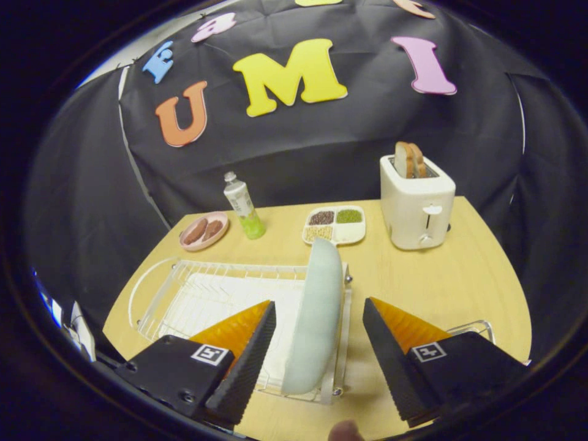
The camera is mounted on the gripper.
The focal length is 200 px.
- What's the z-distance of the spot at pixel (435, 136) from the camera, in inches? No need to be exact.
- 17in.
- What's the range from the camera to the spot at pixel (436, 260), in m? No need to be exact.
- 0.33m.
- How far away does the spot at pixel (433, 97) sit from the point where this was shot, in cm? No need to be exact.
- 36cm.
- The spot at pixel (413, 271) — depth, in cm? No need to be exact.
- 33cm.
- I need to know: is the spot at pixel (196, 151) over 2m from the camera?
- No.
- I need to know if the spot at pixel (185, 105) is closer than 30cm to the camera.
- No.
